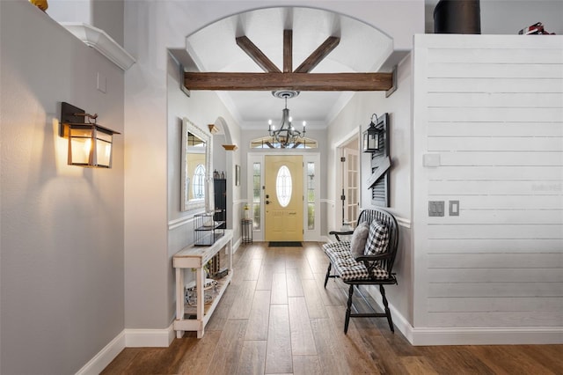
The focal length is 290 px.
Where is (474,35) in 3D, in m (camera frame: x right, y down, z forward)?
(1.57, -1.23, 2.38)

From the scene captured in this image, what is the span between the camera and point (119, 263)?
229 cm

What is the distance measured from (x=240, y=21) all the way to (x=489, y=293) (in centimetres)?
310

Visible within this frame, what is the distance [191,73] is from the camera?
2725 millimetres

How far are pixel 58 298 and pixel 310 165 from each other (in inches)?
223

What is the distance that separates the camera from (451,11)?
2.44 metres

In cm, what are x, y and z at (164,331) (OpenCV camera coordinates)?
(-95, 117, 238)

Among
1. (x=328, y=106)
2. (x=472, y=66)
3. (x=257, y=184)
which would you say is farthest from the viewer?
(x=257, y=184)

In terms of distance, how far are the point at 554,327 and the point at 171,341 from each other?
316cm

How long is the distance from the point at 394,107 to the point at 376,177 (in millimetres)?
735

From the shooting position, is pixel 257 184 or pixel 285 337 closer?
pixel 285 337

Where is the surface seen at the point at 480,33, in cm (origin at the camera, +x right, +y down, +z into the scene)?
(176, -136, 258)

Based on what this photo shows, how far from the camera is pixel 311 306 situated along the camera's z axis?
10.2 ft

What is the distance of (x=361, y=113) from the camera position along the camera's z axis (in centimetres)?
398

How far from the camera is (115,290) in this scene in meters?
2.25

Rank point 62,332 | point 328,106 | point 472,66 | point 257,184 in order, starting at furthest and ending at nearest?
1. point 257,184
2. point 328,106
3. point 472,66
4. point 62,332

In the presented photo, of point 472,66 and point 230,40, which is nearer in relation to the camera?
point 472,66

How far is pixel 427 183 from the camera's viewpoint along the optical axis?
2.39 metres

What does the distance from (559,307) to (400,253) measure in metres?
1.29

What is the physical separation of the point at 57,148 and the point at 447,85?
110 inches

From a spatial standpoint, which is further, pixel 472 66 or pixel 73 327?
pixel 472 66

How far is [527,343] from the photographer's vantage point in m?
2.38

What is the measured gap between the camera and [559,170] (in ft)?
7.85
